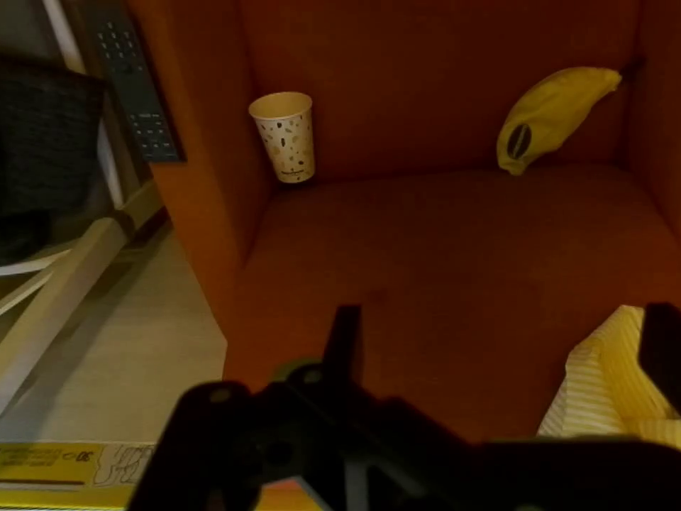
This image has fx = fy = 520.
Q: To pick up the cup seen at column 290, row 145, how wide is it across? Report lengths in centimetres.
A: About 7.2 cm.
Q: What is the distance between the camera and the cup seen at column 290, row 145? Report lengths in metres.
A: About 0.740 m.
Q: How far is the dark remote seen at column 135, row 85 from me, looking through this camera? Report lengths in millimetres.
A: About 551 mm.
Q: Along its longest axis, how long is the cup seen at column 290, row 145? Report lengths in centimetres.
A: About 13.1 cm.
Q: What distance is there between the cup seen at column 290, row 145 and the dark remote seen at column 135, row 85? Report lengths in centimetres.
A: About 22.6 cm.
